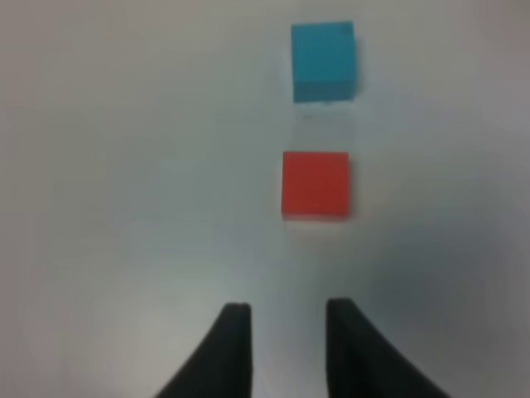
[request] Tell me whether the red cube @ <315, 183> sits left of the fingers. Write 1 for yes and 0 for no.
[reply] 0
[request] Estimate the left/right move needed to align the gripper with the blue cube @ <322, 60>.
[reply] right: 34mm
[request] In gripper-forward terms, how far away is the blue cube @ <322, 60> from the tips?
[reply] 231mm
